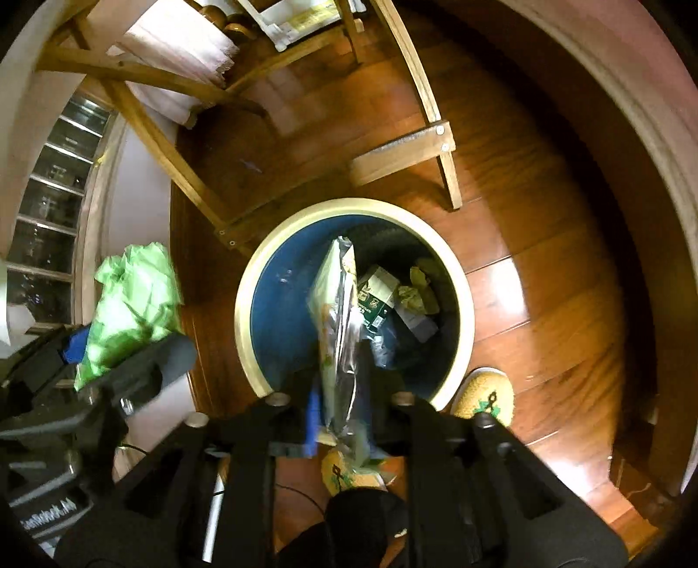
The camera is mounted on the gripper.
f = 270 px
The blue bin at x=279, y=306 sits 35.2 centimeters from the camera.
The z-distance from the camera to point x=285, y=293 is 36.1 centimeters.
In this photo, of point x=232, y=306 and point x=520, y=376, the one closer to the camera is point x=520, y=376.
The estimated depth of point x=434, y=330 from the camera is 41.6 centimeters.
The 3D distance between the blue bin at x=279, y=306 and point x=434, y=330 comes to 24.9 centimeters.
